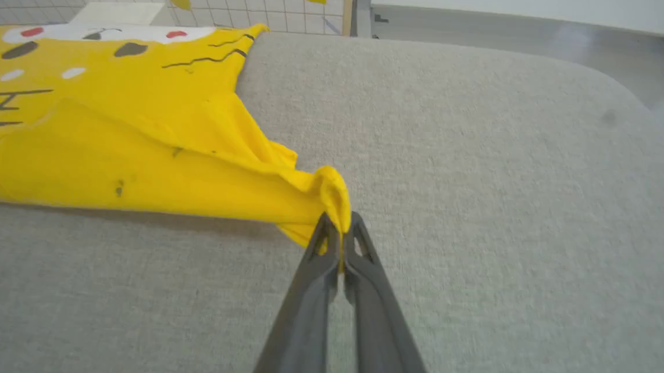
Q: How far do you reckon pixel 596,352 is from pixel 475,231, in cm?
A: 8 cm.
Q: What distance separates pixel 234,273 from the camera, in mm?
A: 148 mm.
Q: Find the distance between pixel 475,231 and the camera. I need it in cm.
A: 17 cm.
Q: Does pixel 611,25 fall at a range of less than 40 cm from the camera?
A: No.
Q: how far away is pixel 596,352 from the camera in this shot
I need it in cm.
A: 14 cm.
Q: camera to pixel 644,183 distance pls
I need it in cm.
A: 21 cm.
